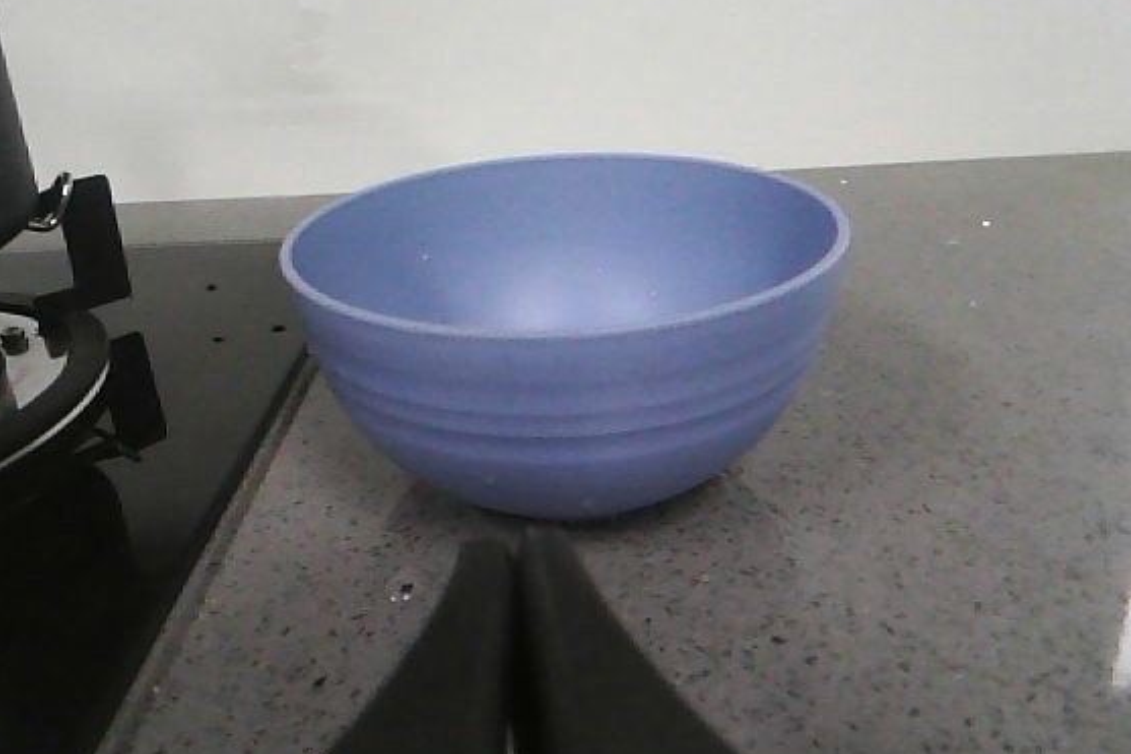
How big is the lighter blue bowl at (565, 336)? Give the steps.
Physical size ≈ 12.2 cm
Opposite edges: (307, 337), (821, 337)
Size in the image = 821 − 307 = 514 px
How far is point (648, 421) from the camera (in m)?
0.21
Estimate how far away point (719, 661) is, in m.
0.22
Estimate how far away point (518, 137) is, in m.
0.58
